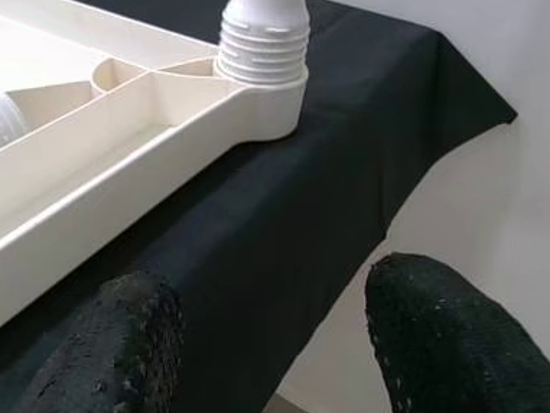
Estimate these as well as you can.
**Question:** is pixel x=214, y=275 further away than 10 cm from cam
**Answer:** Yes.

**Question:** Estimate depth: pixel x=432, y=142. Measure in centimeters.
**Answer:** 51.6 cm.

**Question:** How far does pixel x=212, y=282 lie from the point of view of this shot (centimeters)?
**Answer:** 24.3 cm.

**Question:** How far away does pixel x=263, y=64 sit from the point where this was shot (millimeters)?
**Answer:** 293 mm.

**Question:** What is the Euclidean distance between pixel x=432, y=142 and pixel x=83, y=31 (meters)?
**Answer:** 0.300 m.

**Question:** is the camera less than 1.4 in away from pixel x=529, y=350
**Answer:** No.

